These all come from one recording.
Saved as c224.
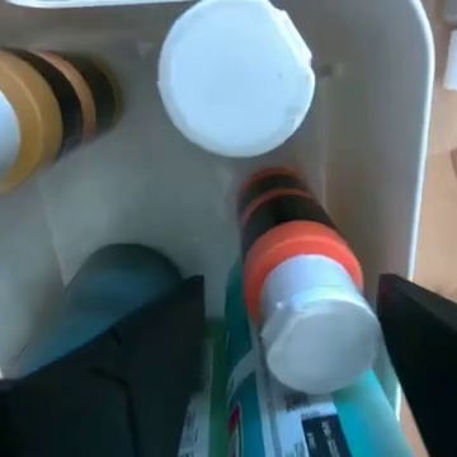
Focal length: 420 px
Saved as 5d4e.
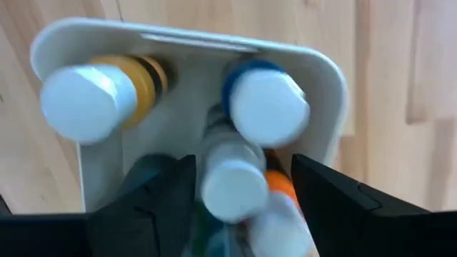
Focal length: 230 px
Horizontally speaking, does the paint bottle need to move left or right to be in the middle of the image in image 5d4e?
right
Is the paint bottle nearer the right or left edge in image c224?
right
